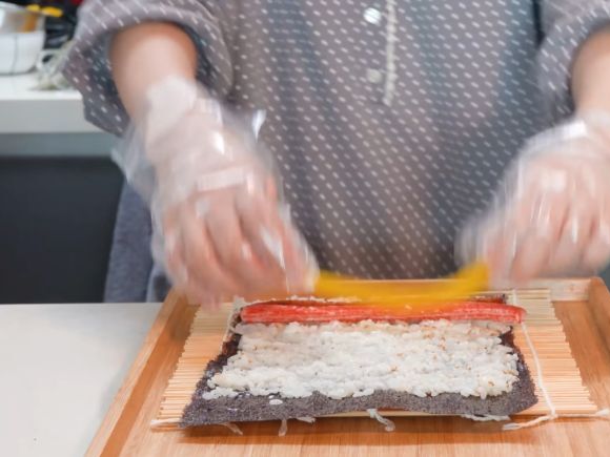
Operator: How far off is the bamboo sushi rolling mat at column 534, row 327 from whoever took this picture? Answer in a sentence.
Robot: The camera depth at the bamboo sushi rolling mat at column 534, row 327 is 1020 mm.
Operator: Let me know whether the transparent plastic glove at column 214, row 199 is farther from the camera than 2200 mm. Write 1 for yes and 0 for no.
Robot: 0
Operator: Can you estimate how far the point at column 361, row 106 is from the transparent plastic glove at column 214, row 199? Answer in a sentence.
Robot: Going straight from the transparent plastic glove at column 214, row 199 to the point at column 361, row 106 covers 226 mm.
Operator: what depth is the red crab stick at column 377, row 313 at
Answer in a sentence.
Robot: The distance from the camera to the red crab stick at column 377, row 313 comes out to 1018 mm.
